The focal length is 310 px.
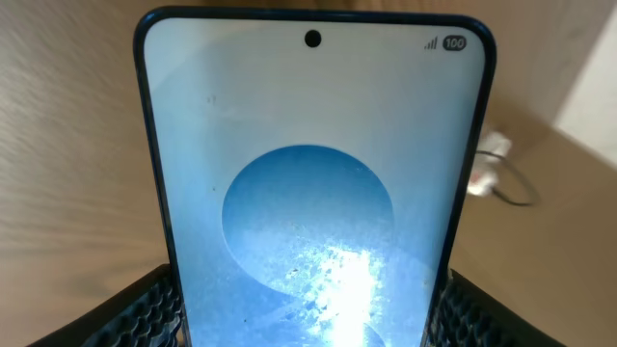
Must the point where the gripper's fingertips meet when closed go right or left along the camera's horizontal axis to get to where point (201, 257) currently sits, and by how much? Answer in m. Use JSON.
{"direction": "left", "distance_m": 0.030}

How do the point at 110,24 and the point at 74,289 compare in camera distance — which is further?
the point at 74,289

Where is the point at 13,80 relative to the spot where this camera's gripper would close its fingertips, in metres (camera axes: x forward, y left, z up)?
(0.019, 0.108, 0.068)

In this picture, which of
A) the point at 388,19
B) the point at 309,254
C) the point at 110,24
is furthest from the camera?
the point at 110,24

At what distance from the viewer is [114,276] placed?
0.233 meters

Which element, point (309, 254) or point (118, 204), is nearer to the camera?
point (309, 254)

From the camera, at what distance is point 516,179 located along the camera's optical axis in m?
0.846

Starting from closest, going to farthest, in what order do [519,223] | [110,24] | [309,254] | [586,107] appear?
[309,254]
[110,24]
[586,107]
[519,223]

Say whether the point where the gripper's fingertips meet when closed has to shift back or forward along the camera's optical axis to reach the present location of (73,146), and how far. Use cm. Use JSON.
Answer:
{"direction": "forward", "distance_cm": 4.9}

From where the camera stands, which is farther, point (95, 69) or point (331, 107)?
point (95, 69)

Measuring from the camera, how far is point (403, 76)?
68 mm

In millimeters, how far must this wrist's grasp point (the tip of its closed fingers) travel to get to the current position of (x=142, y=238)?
172

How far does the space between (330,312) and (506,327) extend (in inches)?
1.79

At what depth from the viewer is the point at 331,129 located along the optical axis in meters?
0.073

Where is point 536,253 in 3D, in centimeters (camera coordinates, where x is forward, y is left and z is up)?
(78.6, -57.1, -20.3)

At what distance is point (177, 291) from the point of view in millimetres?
92

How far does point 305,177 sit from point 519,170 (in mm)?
959

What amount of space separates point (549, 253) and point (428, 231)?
0.911 metres

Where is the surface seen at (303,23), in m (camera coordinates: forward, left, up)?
(0.064, 0.002, 0.031)

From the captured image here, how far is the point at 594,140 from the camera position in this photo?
2.462 feet

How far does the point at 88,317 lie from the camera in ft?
0.207

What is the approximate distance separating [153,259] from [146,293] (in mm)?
190

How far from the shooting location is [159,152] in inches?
3.02

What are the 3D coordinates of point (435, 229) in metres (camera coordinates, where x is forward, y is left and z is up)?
(0.081, -0.032, -0.015)

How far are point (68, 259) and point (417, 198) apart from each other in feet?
0.714

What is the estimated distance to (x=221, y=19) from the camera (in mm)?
65

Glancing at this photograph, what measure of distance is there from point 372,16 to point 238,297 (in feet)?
0.266
